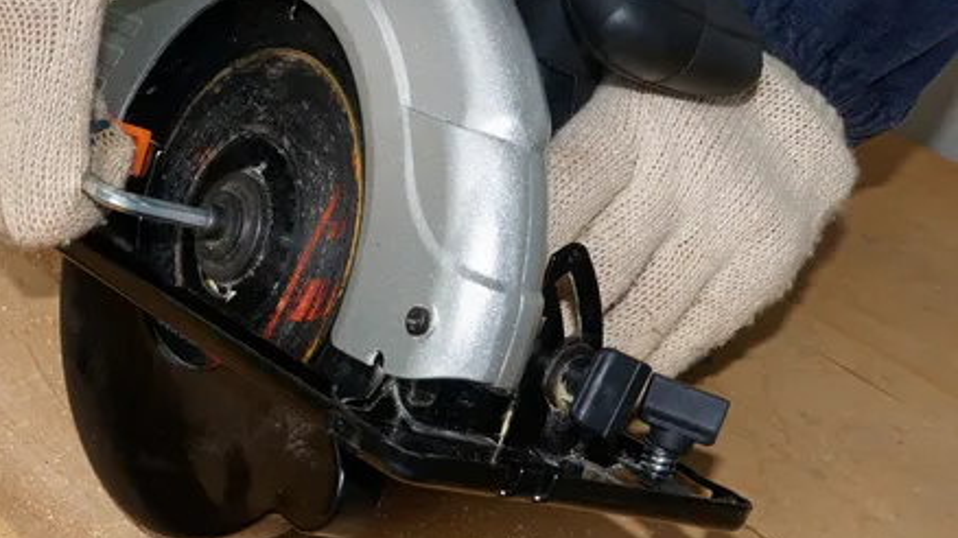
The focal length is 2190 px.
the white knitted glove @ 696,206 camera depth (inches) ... 35
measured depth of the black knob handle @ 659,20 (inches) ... 32
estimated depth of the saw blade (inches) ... 34
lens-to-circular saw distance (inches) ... 32
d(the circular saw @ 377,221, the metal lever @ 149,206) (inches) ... 4
